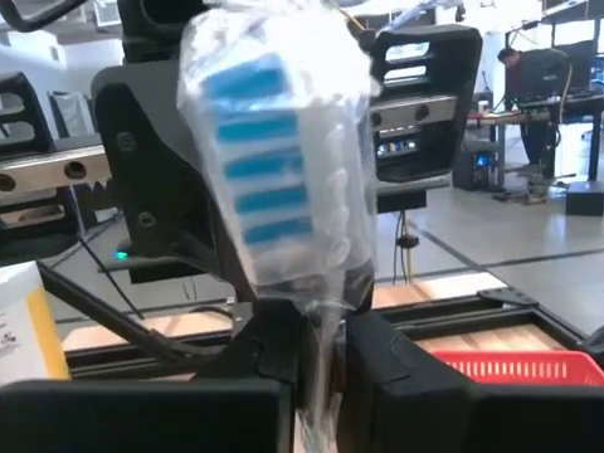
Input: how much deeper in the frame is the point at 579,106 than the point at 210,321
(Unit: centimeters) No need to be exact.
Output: 316cm
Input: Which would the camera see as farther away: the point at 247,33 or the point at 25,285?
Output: the point at 25,285
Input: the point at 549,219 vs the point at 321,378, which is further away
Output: the point at 549,219
